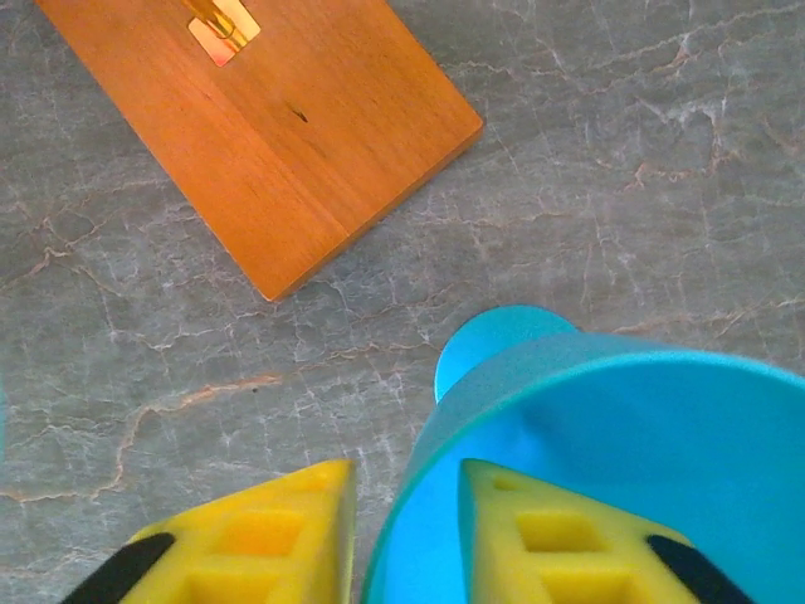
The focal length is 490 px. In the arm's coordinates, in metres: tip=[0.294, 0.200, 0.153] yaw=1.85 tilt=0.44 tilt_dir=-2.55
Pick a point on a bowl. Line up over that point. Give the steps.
Bowl: at (654, 415)
Spot straight below the gripper: (451, 364)
Gap right in the image: about 0.058 m
Gap up in the image: about 0.004 m
Image right, in the arm's axes = (cos(yaw), sin(yaw)) = (cos(1.85), sin(1.85)) = (-0.276, 0.961)
Image up, in the arm's axes = (-sin(yaw), cos(yaw)) = (-0.961, -0.276)
Move = gap right * image right + gap up * image up = 0.058 * (-0.276, 0.961) + 0.004 * (-0.961, -0.276) = (-0.020, 0.055) m
Goal = tip + move = (0.294, 0.200) + (-0.020, 0.055) = (0.274, 0.255) m
Distance to move = sqrt((-0.020)^2 + 0.055^2) = 0.059 m
Lined up before the move (within 0.02 m)? 0.059 >= 0.02, so no
